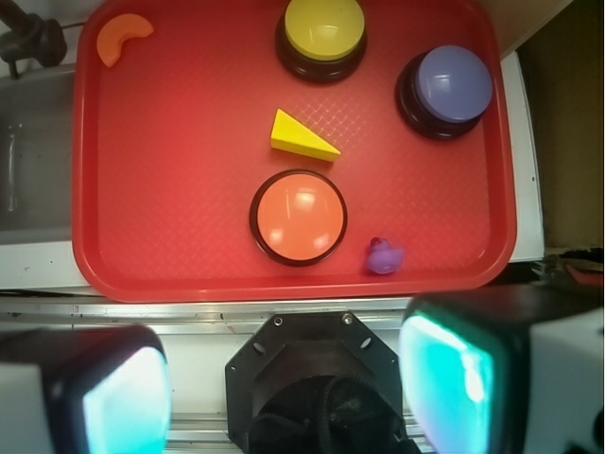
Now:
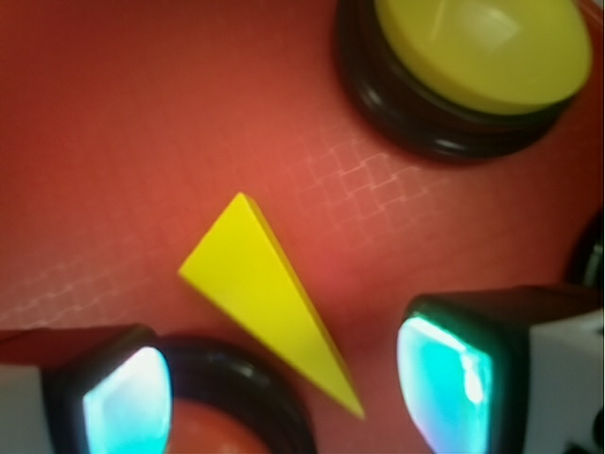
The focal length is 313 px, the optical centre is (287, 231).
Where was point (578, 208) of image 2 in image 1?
[394, 79]
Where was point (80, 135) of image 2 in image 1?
[208, 129]
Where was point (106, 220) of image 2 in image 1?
[232, 154]
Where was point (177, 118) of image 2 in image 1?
[240, 110]
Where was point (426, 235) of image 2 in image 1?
[343, 112]
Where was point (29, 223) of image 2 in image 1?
[202, 168]
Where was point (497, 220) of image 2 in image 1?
[365, 97]
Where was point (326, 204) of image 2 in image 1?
[305, 116]
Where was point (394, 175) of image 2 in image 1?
[323, 97]
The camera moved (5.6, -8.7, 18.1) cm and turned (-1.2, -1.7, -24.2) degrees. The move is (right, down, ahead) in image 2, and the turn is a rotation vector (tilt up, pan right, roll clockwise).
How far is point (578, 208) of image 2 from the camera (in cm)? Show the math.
In image 1: (394, 79)
Lens distortion: too large to triangulate
Depth ≈ 10.7 cm
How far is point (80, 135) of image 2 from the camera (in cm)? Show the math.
In image 1: (208, 129)
Lens distortion: too large to triangulate
Depth ≈ 10.8 cm
